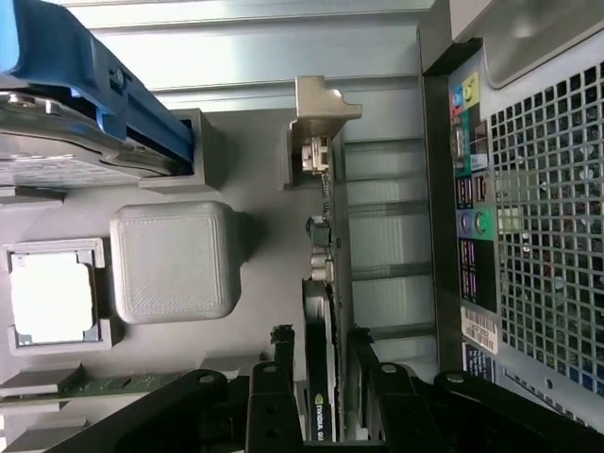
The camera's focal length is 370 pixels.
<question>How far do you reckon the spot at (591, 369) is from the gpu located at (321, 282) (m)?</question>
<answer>0.102 m</answer>
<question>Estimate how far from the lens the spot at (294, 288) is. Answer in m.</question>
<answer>0.229 m</answer>
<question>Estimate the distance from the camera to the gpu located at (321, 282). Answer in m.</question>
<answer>0.158 m</answer>
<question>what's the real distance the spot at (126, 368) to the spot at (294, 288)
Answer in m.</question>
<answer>0.115 m</answer>
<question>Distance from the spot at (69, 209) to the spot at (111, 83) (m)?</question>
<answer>0.157 m</answer>
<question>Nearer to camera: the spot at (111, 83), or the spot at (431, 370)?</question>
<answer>the spot at (111, 83)</answer>
